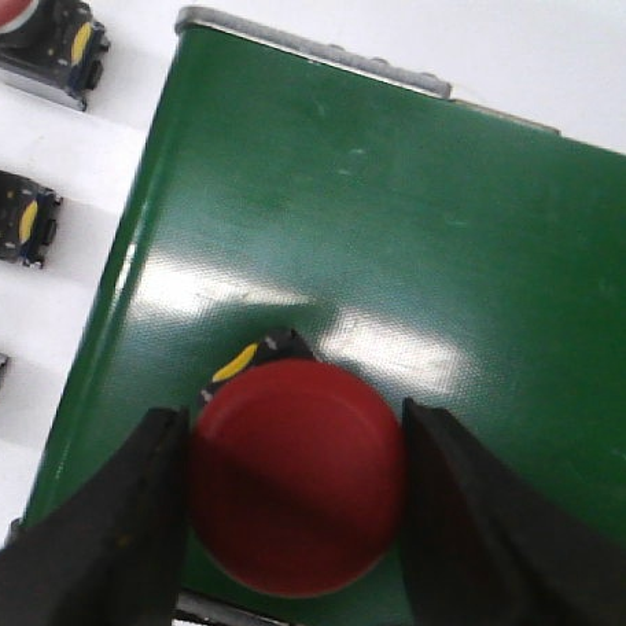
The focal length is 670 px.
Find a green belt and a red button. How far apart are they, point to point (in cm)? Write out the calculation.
Green belt: at (429, 262), depth ≈ 18.9 cm
Red button: at (298, 474), depth ≈ 10.9 cm
Difference across the image ≈ 5.4 cm
Depth difference = 18.9 - 10.9 = 8.0 cm
Total distance = √(difference across the image² + depth difference²) = √(5.4² + 8.0²) = 9.7 cm
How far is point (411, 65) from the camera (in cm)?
26.4
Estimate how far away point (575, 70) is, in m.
0.265
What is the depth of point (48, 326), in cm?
25.8
